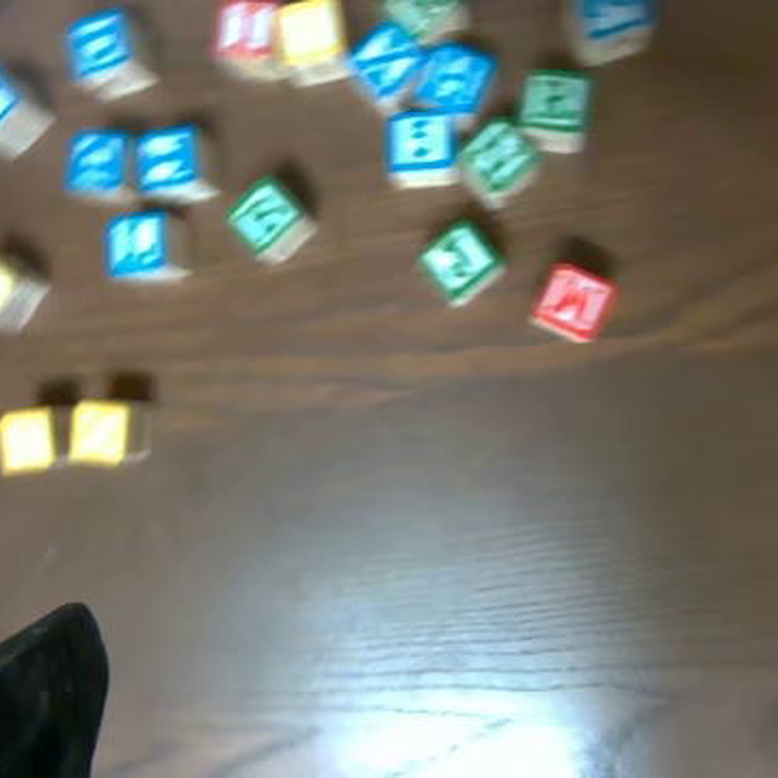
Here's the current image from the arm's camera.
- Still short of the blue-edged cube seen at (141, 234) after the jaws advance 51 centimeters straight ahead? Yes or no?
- No.
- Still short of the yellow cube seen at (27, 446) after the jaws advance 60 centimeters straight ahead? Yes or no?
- No.
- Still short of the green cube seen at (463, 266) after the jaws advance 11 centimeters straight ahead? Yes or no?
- Yes.
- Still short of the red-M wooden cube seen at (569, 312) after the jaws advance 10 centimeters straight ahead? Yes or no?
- Yes.
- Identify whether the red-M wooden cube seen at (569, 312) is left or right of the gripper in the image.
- Right.
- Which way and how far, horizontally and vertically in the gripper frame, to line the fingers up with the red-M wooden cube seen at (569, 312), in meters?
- Right 0.071 meters and down 0.038 meters.
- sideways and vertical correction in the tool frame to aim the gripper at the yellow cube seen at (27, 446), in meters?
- Left 0.217 meters and down 0.117 meters.
